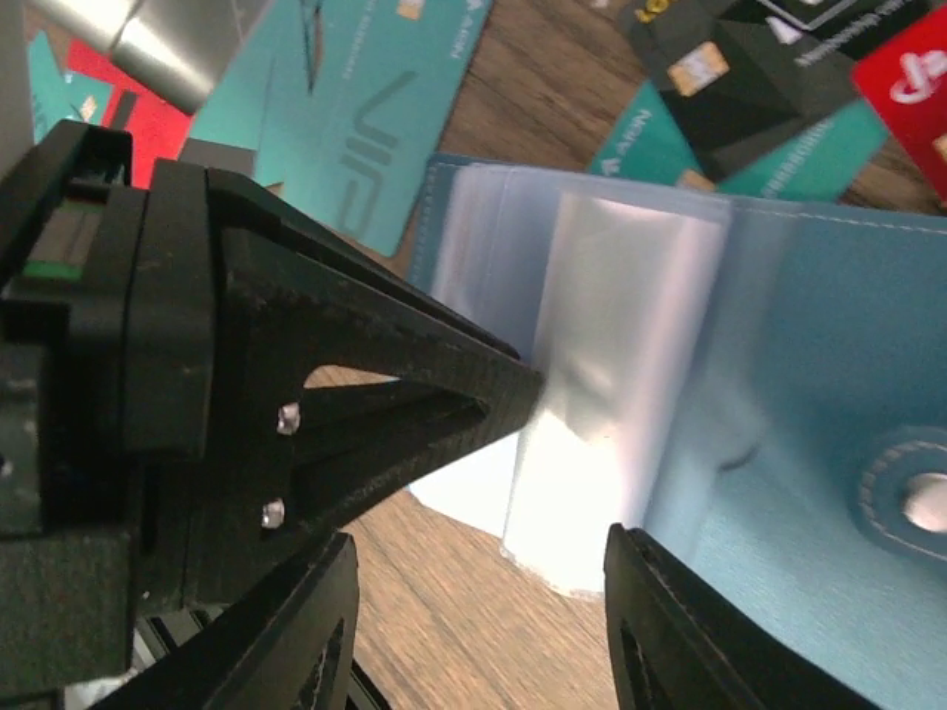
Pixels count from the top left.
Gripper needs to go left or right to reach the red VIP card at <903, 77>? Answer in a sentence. Pretty sure it's right.
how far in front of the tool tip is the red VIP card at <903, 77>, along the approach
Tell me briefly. Roughly 0.063 metres ahead of the tips.
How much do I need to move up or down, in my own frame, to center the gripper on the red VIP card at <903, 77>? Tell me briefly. 0.073 metres up relative to the gripper axis.
